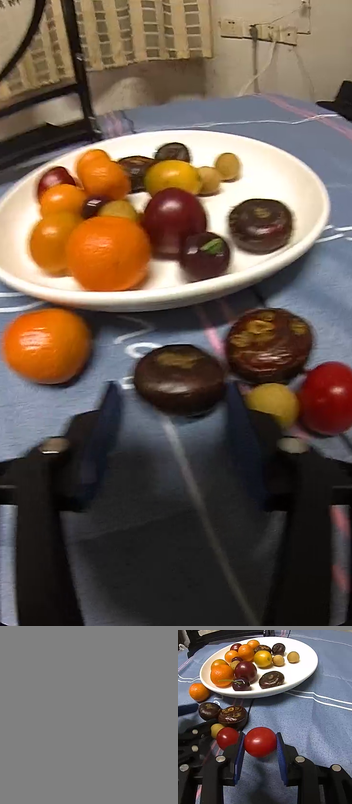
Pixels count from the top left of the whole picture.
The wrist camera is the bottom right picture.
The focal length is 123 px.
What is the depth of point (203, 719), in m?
0.173
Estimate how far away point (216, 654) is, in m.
0.297
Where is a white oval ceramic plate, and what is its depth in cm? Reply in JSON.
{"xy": [308, 664], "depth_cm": 22.1}
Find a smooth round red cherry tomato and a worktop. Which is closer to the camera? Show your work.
Smooth round red cherry tomato: at (260, 741), depth ≈ 10.1 cm
Worktop: at (350, 729), depth ≈ 13.8 cm
Compare the depths: 10.1 < 13.8
Closer: smooth round red cherry tomato
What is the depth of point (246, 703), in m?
0.201
